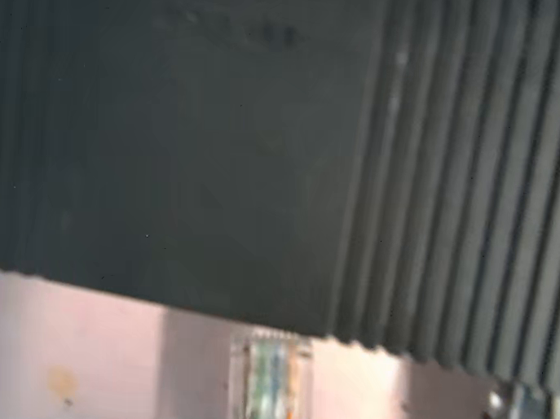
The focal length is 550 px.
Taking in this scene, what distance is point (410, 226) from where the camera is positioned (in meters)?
0.063

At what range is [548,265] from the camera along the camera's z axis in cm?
6.3

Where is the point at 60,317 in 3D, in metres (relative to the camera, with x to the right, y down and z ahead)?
(-0.040, 0.018, 0.101)

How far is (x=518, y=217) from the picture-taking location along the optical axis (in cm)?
6.3

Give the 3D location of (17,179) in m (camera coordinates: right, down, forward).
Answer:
(-0.033, -0.004, 0.068)

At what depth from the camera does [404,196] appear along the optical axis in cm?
6.3

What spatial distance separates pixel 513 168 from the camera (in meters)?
0.062

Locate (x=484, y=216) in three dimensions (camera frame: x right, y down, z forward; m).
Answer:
(0.023, 0.001, 0.064)

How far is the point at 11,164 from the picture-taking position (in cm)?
6.8

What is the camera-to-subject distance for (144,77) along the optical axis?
0.064 metres

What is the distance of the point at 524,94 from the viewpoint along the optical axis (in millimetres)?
61

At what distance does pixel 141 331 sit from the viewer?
100 millimetres
